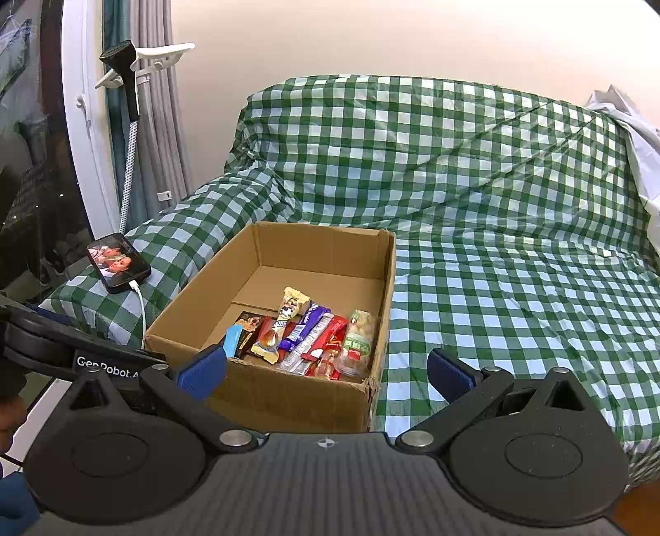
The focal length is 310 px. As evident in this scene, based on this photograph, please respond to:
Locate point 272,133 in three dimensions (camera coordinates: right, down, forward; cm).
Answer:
(-15.9, -41.0, 81.4)

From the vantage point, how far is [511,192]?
0.717 m

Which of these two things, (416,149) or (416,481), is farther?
(416,149)

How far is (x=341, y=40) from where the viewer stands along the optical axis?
2.495 feet

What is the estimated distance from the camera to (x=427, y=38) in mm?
697

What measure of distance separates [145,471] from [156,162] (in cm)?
106.8

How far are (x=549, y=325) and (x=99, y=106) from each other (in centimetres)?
146.9

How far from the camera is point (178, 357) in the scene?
0.319 m

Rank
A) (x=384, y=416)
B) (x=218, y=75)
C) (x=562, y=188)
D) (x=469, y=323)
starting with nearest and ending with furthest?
(x=384, y=416), (x=469, y=323), (x=562, y=188), (x=218, y=75)

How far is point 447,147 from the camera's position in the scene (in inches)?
28.74

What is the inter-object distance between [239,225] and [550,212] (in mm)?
831

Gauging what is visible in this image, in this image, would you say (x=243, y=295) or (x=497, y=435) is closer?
(x=497, y=435)

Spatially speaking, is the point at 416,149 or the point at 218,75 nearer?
the point at 416,149

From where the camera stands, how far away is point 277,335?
426mm

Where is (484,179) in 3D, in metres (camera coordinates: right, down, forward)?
(0.417, -0.257, 0.722)

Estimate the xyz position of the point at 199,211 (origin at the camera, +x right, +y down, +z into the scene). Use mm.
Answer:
(-263, -132, 584)

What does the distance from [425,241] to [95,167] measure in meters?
1.202

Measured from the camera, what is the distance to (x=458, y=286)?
609mm

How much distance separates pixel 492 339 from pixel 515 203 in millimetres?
462

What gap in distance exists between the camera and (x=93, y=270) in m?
0.383

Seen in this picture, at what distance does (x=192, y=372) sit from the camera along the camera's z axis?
97mm

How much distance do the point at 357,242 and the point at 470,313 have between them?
0.254m

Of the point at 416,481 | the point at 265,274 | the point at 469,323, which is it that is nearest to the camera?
the point at 416,481
